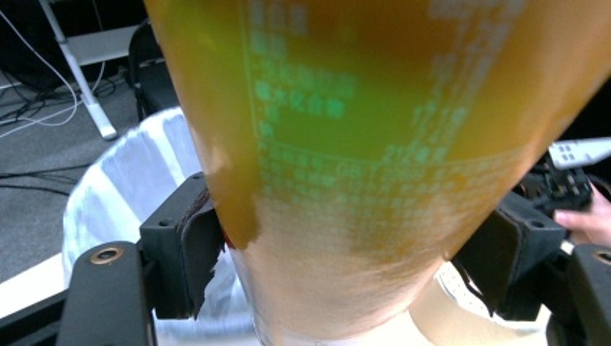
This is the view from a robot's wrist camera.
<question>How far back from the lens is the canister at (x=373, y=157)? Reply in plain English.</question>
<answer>Measured from the camera, the canister at (x=373, y=157) is 4.2 cm away.</answer>
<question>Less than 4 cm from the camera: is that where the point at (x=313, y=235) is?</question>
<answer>No</answer>
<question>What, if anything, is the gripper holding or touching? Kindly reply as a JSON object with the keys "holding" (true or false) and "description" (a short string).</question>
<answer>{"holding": true, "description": "an orange, green and pale container with fine printed text"}</answer>
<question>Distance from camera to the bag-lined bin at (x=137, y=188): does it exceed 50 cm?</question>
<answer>No</answer>
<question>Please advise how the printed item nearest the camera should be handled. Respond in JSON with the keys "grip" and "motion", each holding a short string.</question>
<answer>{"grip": "firm but gentle, to avoid crushing it", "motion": "slow and steady, to avoid dropping it"}</answer>
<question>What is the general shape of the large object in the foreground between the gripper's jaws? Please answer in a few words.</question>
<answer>Roughly cylindrical, with rounded sides</answer>
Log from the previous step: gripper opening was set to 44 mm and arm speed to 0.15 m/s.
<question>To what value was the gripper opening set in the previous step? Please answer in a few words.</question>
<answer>44 mm</answer>
